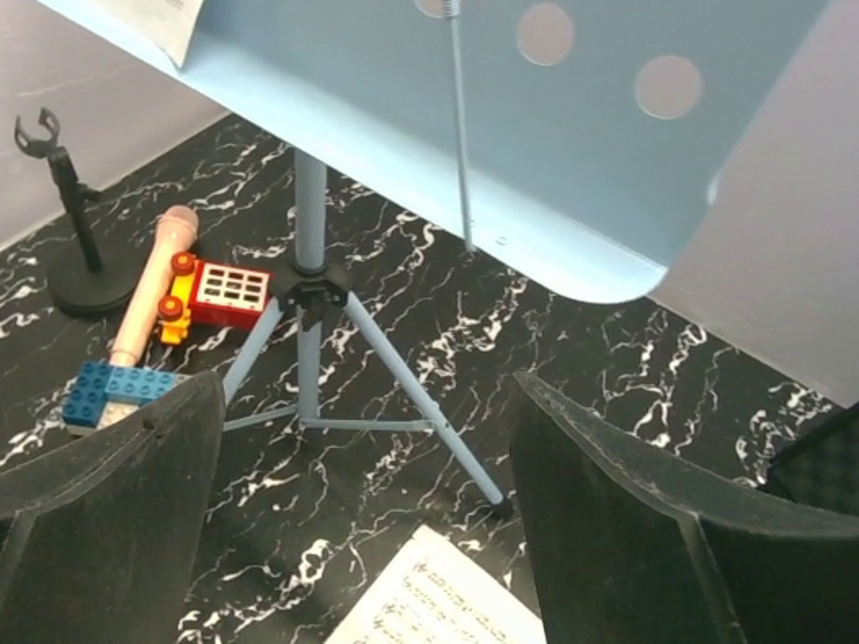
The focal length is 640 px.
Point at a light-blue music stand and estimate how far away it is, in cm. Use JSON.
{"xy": [631, 38], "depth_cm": 19.5}
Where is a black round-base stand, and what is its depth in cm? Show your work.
Pixel: (82, 291)
Endpoints: (48, 276), (134, 289)
Span in pixels = sqrt((134 - 48)**2 + (289 - 276)**2) = 87 px
Physical span ~ 10.3 cm
Distance = focal length * physical span / span in pixels = 640 * 10.3 / 87 = 75.8 cm
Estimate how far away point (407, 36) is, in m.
0.239
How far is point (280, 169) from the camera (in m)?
0.920
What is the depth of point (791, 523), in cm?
6.4
